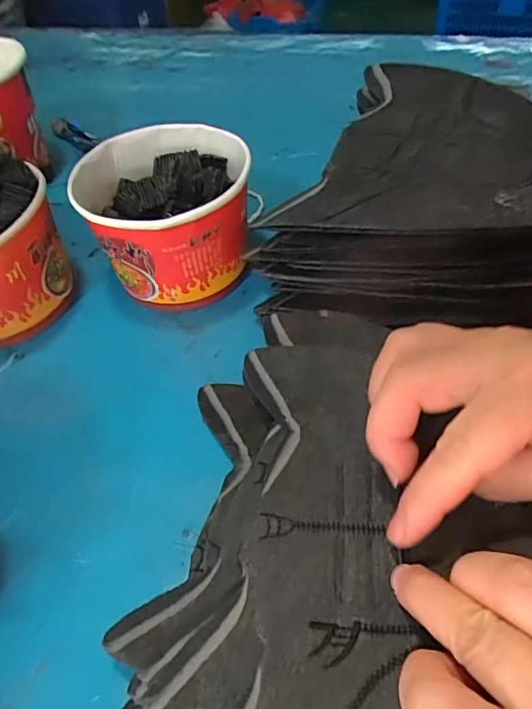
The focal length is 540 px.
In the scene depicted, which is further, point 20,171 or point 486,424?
point 20,171

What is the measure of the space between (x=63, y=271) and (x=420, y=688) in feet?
1.08

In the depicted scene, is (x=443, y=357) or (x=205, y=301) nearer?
(x=443, y=357)

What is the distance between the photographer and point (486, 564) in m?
0.18

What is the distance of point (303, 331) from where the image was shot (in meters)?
0.31

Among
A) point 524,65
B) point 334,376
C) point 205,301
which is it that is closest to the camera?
point 334,376

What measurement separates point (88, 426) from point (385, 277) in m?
0.20

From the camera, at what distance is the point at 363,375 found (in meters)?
0.28

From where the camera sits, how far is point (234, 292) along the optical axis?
1.263 feet

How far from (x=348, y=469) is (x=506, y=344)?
0.09 meters

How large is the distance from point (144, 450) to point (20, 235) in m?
0.15

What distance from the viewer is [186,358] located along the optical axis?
1.157 feet

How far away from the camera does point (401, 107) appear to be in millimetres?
361

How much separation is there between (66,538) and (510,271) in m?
0.28

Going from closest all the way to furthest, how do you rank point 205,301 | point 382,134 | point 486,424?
point 486,424, point 382,134, point 205,301

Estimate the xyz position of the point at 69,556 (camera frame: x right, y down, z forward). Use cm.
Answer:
(-10.0, 10.3, 27.1)

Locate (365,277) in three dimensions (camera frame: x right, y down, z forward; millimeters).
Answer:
(57, -44, 306)

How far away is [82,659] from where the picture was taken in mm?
239

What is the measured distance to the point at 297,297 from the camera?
0.35m

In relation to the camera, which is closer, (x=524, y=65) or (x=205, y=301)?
(x=205, y=301)

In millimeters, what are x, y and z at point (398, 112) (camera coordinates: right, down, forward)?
(88, -162, 358)

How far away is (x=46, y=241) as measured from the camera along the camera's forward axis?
14.04 inches

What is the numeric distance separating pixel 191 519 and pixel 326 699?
0.11m
